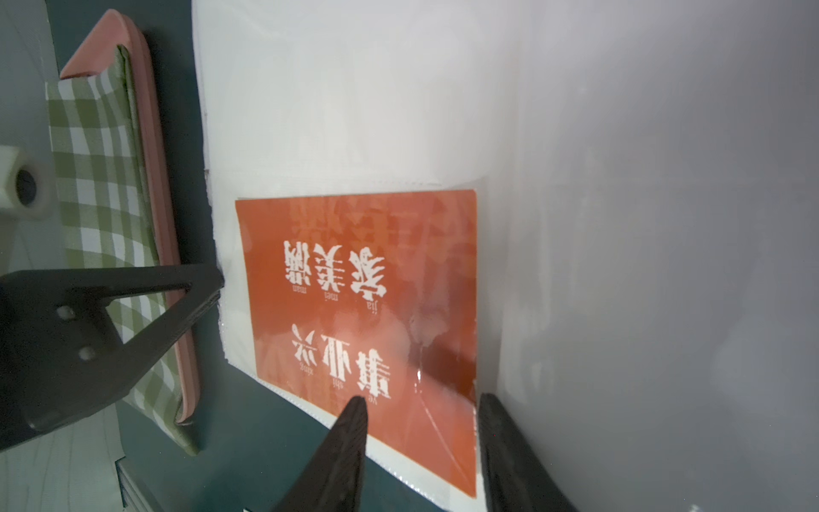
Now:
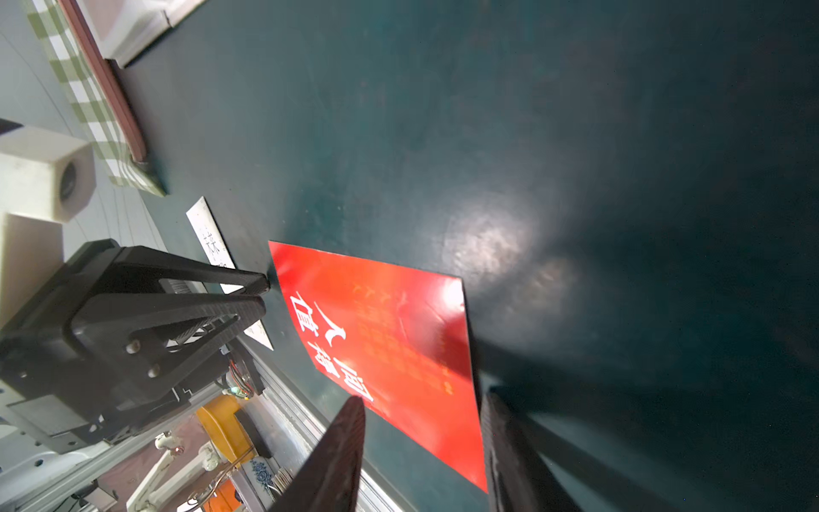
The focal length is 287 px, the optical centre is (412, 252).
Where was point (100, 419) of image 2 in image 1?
out of view
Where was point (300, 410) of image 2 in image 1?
out of view
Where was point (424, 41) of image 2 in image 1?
out of view
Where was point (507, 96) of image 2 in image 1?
out of view
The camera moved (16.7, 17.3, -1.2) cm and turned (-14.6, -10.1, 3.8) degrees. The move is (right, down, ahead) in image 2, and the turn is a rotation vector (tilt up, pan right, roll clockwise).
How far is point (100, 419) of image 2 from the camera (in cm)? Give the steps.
Match in image 1: out of view, so can't triangulate
Estimated depth ≈ 15.1 cm
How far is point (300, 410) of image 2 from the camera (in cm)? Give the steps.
Match in image 1: out of view, so can't triangulate
Estimated depth ≈ 29.1 cm
